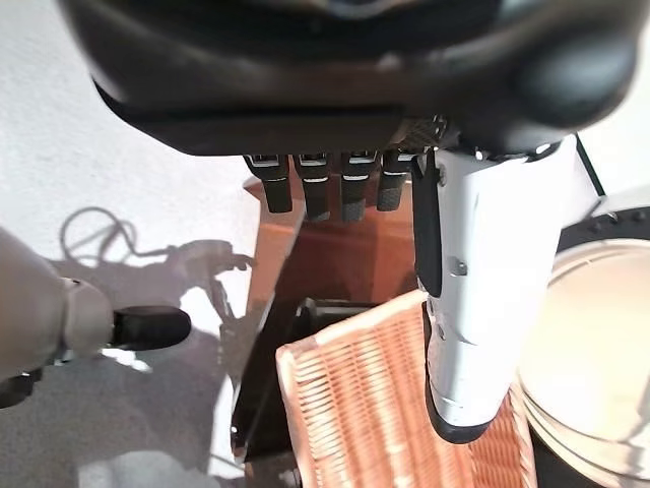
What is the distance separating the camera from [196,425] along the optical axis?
0.489 m

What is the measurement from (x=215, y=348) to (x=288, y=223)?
257 mm

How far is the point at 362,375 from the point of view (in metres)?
0.300

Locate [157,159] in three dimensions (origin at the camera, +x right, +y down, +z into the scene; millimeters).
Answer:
(-292, -134, 536)

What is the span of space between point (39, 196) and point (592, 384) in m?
0.759

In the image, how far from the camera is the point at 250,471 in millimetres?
511

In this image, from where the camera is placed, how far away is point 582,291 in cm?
42.7

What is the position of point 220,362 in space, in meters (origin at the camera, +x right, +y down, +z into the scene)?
(-0.183, 0.197, 0.524)

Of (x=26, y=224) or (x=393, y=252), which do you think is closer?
(x=26, y=224)

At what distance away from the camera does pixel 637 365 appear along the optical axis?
1.208ft

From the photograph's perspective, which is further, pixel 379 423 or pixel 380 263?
pixel 380 263

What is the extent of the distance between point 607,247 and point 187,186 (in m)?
0.609

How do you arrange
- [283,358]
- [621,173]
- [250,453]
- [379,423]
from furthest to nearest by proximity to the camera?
1. [621,173]
2. [250,453]
3. [379,423]
4. [283,358]

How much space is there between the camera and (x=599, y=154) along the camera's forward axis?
3.989 ft

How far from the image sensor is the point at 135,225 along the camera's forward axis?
0.502 m

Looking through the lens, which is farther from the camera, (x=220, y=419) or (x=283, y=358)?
(x=220, y=419)

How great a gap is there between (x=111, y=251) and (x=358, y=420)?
425 mm

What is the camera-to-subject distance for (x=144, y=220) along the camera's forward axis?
510 millimetres

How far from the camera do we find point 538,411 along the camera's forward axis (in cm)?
36.7

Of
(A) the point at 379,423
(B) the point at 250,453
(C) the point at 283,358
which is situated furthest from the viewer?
(B) the point at 250,453

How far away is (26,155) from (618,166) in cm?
166.8

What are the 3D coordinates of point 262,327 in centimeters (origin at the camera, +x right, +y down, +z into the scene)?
(-9.7, 11.8, 43.6)

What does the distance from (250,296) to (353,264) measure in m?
0.220
